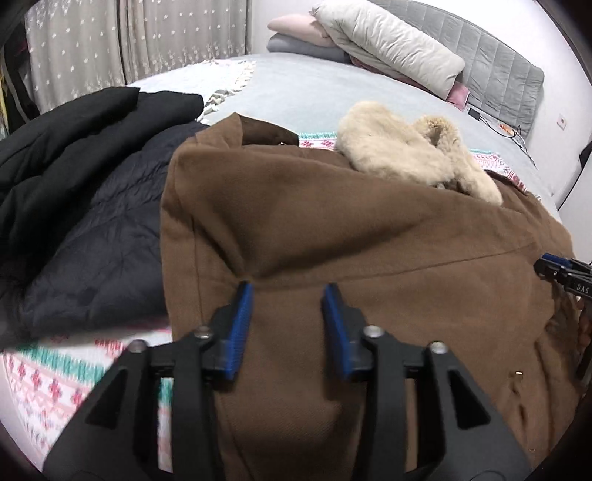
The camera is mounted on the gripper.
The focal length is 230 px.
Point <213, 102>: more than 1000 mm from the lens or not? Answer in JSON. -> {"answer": false}
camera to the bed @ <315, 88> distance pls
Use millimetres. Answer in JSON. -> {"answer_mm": 549}
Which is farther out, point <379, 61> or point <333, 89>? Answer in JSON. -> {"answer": "point <379, 61>"}
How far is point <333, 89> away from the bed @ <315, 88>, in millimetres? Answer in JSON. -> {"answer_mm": 59}
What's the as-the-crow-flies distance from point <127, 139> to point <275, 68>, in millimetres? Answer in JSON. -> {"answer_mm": 859}
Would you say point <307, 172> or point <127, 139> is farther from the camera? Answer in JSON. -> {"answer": "point <127, 139>"}
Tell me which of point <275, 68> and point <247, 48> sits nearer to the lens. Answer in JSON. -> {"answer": "point <275, 68>"}
